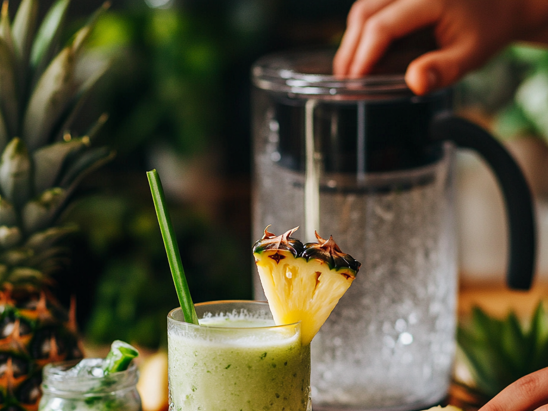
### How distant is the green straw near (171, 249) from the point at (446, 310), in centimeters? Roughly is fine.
approx. 24 centimeters

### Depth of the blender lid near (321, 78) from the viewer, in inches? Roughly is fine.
approx. 28 inches

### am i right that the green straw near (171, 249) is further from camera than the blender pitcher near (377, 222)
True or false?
false

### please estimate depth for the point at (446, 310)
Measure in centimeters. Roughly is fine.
approx. 76 centimeters

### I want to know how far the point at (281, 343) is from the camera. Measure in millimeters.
approx. 596 millimeters

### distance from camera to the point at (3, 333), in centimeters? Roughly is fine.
approx. 69 centimeters

